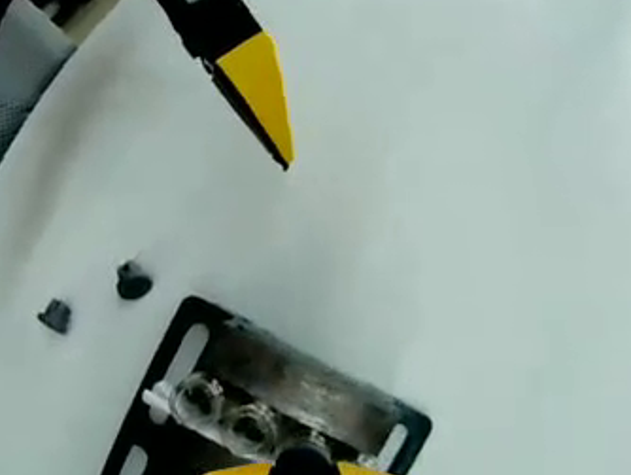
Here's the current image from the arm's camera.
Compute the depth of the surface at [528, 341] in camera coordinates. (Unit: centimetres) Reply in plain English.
Depth: 19.4 centimetres.
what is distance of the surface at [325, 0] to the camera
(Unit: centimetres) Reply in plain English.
Around 24.4 centimetres.
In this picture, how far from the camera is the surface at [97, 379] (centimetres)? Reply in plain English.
About 18.3 centimetres from the camera.
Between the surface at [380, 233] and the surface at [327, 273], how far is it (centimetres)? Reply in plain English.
Approximately 3.4 centimetres.
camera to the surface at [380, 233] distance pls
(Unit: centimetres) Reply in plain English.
About 20.5 centimetres from the camera.
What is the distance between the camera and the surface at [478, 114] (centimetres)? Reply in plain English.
22.5 centimetres from the camera.
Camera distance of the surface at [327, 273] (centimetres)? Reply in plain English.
It's about 20.0 centimetres away.
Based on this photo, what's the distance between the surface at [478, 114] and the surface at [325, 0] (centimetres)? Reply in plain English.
Estimated: 12.8 centimetres.
